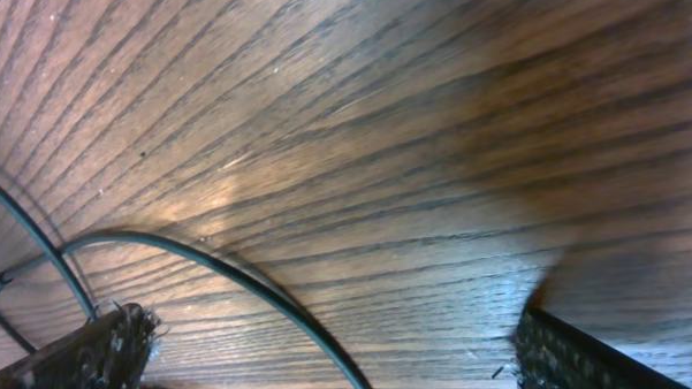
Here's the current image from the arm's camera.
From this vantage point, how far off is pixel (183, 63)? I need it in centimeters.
10.1 cm

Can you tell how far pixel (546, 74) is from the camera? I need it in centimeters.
7.2 cm

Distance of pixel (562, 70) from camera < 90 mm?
yes

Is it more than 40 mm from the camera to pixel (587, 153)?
yes

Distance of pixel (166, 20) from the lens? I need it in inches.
3.8 in

